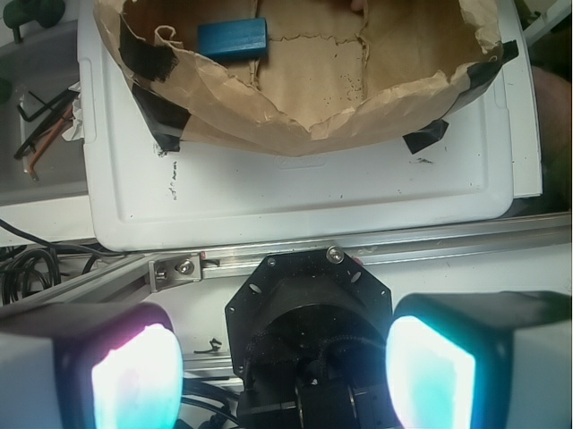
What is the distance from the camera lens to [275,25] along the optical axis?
0.240 m

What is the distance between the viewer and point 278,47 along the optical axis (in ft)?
0.790

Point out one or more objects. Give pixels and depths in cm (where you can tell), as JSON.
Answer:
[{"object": "bag", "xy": [295, 130]}, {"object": "aluminium rail", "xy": [242, 260]}, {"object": "blue block", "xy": [231, 37], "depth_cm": 23.4}]
